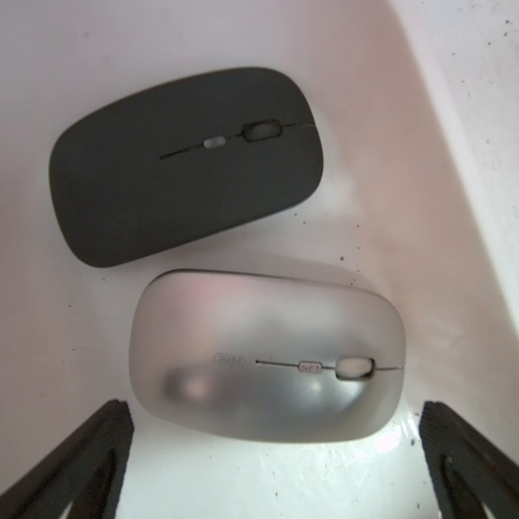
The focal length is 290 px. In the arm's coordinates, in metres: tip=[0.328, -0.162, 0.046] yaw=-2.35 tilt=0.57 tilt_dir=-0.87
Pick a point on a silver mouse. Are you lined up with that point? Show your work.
Silver mouse: pixel (267, 359)
Going straight down, the gripper lands at: (283, 406)
Error right in the picture: about -0.006 m
Error up in the picture: about 0.016 m
Picture right, in the arm's axes = (cos(yaw), sin(yaw)) = (cos(-2.35), sin(-2.35)) = (-0.703, -0.711)
Picture up, in the arm's axes = (-sin(yaw), cos(yaw)) = (0.711, -0.703)
Move = error right * picture right + error up * picture up = -0.006 * (-0.703, -0.711) + 0.016 * (0.711, -0.703) = (0.016, -0.007) m
New position = tip + move = (0.328, -0.162) + (0.016, -0.007) = (0.344, -0.169) m
Distance to move = sqrt(0.016^2 + (-0.007)^2) = 0.017 m
Lined up (within 0.02 m)? 0.017 < 0.02, so yes
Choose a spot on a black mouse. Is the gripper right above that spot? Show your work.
Black mouse: pixel (201, 154)
Going straight down, the gripper lands at: (283, 406)
Error right in the picture: about -0.031 m
Error up in the picture: about 0.087 m
Picture right, in the arm's axes = (cos(yaw), sin(yaw)) = (cos(-2.35), sin(-2.35)) = (-0.703, -0.711)
Picture up, in the arm's axes = (-sin(yaw), cos(yaw)) = (0.711, -0.703)
Move = error right * picture right + error up * picture up = -0.031 * (-0.703, -0.711) + 0.087 * (0.711, -0.703) = (0.084, -0.039) m
New position = tip + move = (0.328, -0.162) + (0.084, -0.039) = (0.412, -0.201) m
Distance to move = sqrt(0.084^2 + (-0.039)^2) = 0.093 m
Lined up (within 0.02 m)? 0.093 >= 0.02, so no
